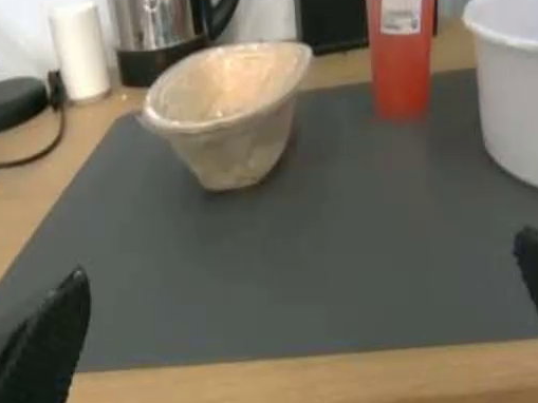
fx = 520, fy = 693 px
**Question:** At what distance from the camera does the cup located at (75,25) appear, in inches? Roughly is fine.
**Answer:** ~28 inches

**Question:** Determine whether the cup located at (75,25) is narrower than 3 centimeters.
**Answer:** no

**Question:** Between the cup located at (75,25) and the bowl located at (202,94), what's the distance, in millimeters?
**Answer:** ~279 millimeters

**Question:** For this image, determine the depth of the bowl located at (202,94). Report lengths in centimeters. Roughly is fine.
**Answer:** ~54 centimeters

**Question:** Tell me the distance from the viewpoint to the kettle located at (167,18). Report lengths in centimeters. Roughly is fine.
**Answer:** ~74 centimeters

